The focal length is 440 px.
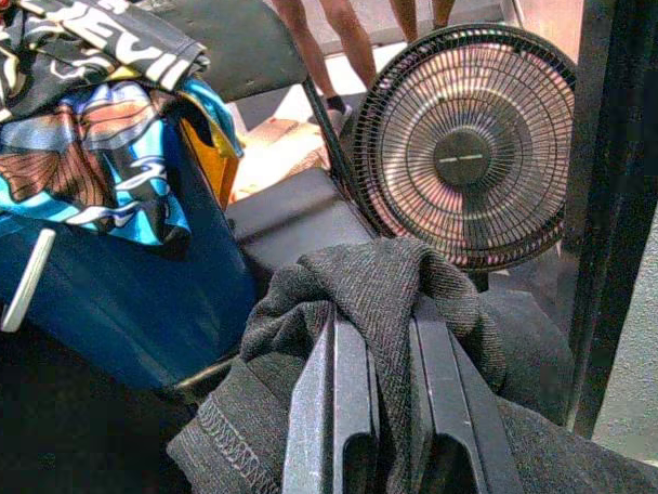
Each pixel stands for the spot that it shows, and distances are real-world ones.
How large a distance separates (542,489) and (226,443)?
0.201 ft

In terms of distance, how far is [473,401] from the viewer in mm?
73

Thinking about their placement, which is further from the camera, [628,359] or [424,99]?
[424,99]

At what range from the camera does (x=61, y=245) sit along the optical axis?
360 mm

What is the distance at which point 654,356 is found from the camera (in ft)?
1.426

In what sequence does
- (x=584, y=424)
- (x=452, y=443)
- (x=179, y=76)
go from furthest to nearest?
1. (x=584, y=424)
2. (x=179, y=76)
3. (x=452, y=443)

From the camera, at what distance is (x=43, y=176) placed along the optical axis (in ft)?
1.089

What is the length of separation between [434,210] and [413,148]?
0.095 meters

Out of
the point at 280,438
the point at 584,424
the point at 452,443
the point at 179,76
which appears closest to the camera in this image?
the point at 452,443

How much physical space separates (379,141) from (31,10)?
431 mm

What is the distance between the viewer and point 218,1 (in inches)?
25.33

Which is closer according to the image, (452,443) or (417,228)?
(452,443)

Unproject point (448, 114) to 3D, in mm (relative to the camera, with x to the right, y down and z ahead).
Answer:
(162, -181, 588)

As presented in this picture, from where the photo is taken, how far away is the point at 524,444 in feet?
0.276

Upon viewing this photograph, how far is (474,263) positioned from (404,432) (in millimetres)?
594

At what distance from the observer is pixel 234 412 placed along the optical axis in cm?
9.9

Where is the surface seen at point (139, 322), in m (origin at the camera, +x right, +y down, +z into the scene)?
(-0.203, 0.080, 0.467)

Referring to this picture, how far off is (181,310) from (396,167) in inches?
14.28

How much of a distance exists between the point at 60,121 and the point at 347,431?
0.375 meters

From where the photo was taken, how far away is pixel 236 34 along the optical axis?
0.656 metres

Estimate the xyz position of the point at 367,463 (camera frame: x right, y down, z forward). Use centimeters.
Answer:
(0.6, 3.4, 7.0)

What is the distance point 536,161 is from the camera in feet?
1.818

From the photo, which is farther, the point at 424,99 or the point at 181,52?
the point at 424,99
